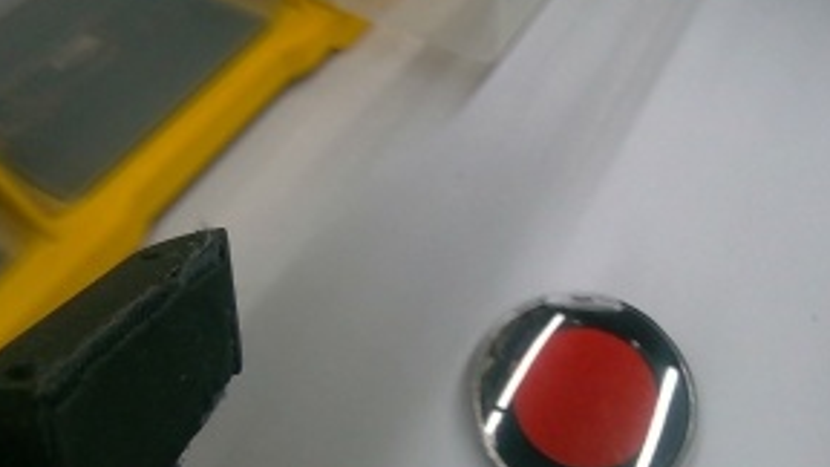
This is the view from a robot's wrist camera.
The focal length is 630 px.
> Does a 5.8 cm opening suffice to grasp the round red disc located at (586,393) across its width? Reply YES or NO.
YES.
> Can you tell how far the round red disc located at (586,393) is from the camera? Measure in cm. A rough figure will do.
18 cm.
